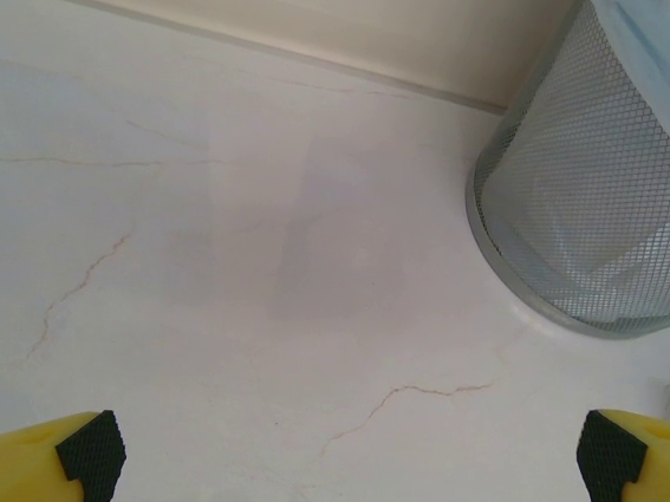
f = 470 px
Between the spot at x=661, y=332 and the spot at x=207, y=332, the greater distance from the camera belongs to the spot at x=661, y=332.
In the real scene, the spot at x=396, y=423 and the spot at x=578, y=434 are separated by 13.5 centimeters, point to point.
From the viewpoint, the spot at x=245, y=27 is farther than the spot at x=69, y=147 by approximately 10.4 centimeters.
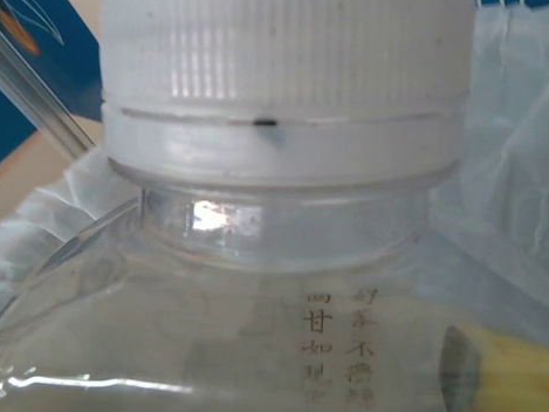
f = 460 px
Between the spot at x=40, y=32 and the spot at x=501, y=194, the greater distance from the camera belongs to the spot at x=40, y=32.
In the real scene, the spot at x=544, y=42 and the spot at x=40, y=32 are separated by 49.7 centimeters, point to point.
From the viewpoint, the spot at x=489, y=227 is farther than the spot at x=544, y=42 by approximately 5.6 centimeters.
